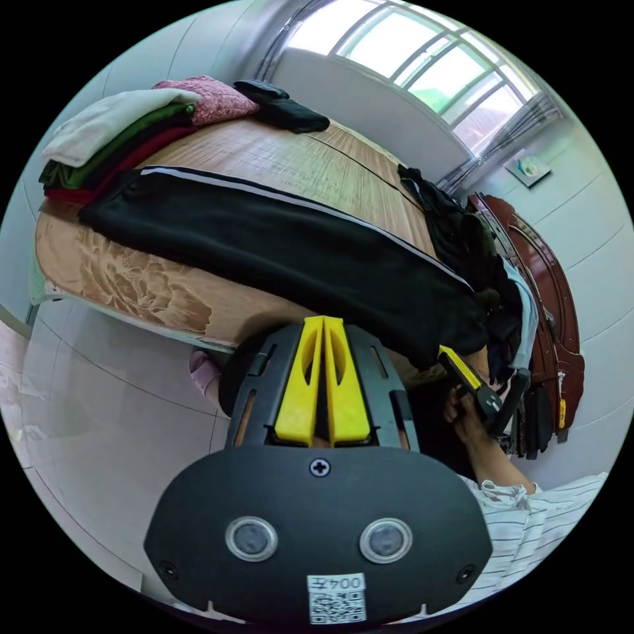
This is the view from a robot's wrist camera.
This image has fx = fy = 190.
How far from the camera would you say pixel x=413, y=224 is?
Its depth is about 850 millimeters.
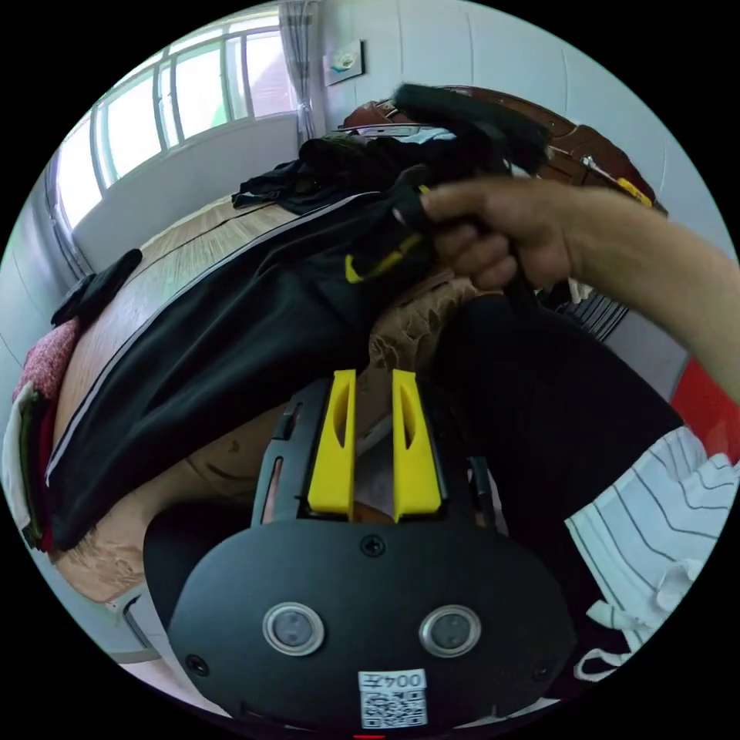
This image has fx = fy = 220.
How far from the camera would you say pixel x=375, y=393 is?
Its depth is about 393 millimeters.
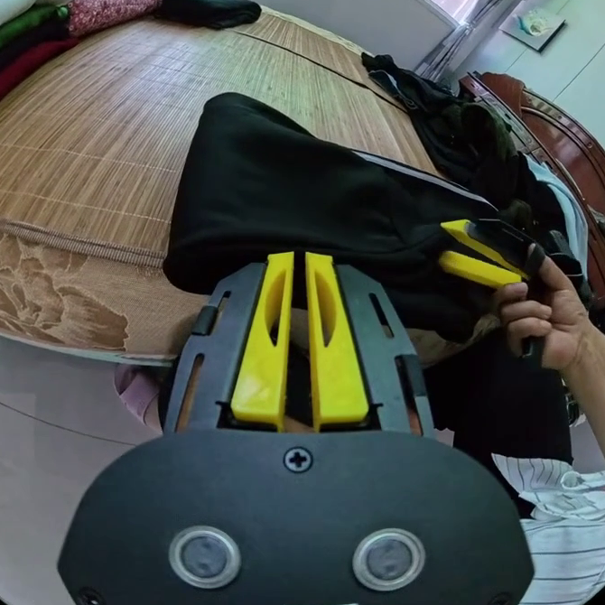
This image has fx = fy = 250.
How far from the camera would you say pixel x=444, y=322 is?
Its depth is about 400 millimeters.
